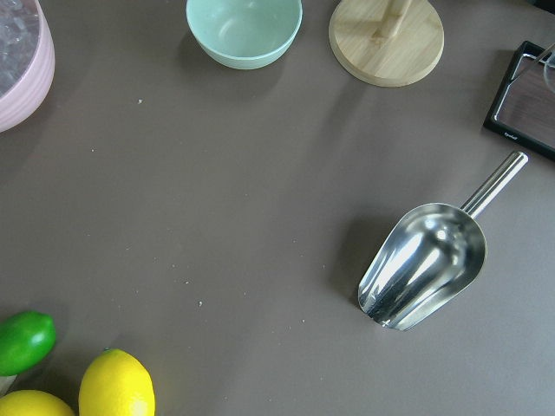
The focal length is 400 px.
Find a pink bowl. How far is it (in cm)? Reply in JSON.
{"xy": [20, 101], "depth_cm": 41.0}
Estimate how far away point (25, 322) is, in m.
0.389
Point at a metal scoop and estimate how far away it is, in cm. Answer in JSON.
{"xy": [430, 257], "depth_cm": 43.7}
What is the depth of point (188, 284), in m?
0.441
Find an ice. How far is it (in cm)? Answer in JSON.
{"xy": [18, 15], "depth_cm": 44.1}
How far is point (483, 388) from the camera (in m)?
0.426
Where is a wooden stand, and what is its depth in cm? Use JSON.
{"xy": [386, 41], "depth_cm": 51.4}
